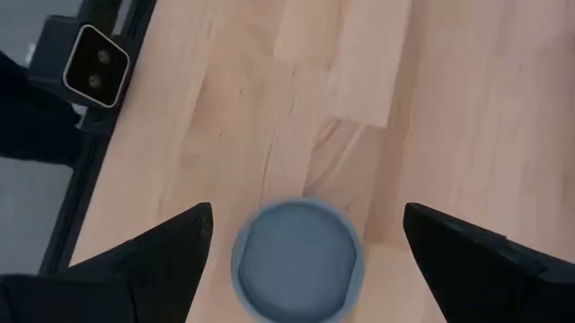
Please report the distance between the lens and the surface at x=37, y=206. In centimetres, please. 20.1
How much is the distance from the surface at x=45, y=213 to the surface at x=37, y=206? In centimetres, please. 0.8
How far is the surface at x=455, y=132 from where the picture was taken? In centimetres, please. 19.8
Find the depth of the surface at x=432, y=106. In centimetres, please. 20.1
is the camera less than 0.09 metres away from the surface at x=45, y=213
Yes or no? No
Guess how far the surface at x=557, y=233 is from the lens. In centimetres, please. 18.5
